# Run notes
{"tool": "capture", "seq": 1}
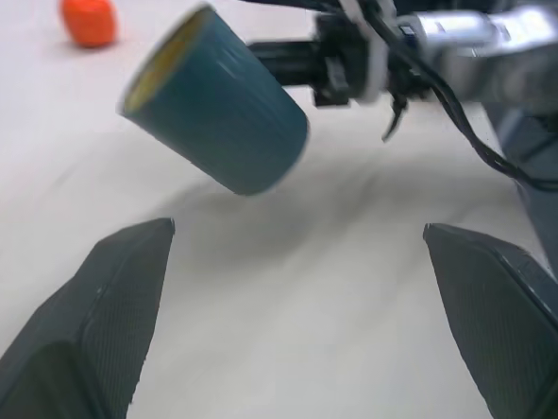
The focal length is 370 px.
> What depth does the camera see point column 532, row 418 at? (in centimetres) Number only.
6.4
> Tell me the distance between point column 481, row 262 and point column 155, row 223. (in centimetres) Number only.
7.5
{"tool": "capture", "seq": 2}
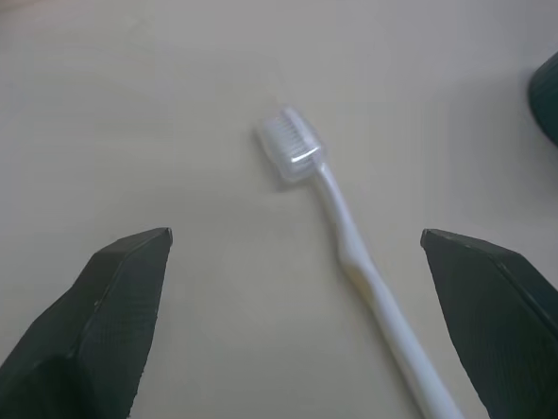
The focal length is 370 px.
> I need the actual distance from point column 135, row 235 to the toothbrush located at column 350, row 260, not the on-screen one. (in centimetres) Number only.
9.3
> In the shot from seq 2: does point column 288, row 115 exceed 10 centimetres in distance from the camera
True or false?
true
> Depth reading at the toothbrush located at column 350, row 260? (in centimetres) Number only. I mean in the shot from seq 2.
15.5
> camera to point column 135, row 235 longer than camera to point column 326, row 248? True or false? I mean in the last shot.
false
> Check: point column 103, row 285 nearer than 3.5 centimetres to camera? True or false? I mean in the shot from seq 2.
false
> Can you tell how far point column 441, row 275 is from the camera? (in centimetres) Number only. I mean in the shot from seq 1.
9.5
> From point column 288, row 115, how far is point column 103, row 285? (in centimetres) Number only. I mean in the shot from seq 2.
12.9
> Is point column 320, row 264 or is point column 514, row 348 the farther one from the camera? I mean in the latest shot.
point column 320, row 264
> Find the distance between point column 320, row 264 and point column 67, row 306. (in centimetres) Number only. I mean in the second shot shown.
11.0
